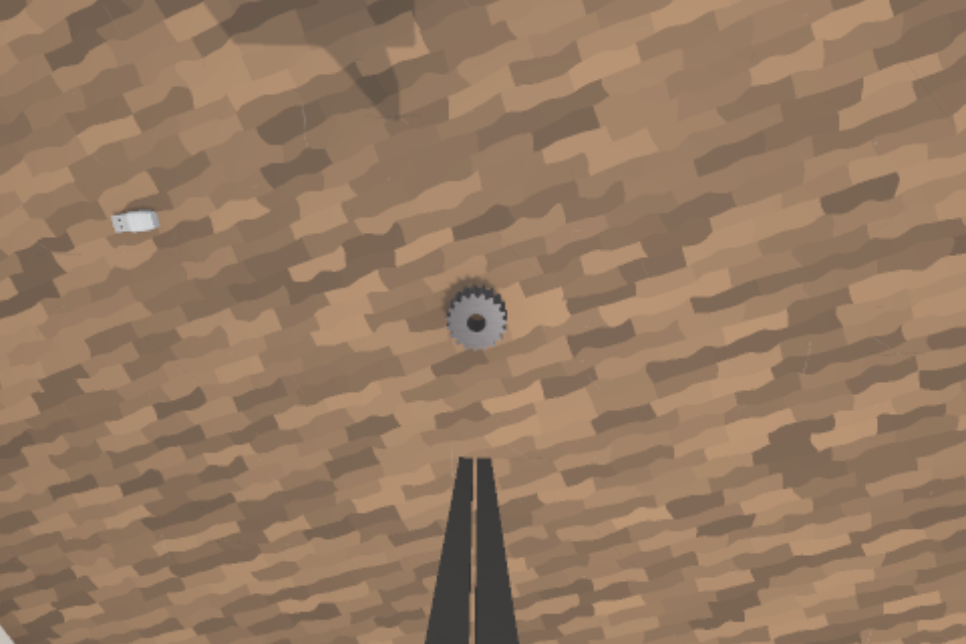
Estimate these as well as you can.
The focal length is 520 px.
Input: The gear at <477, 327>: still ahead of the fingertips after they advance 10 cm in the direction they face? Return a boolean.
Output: True
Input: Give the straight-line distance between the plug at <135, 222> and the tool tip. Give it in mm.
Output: 351 mm
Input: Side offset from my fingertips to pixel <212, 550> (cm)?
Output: Left: 23.3 cm
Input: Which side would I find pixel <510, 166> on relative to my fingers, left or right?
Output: Right
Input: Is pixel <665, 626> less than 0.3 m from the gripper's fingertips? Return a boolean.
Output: False
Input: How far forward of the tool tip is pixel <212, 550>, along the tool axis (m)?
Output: 0.266 m
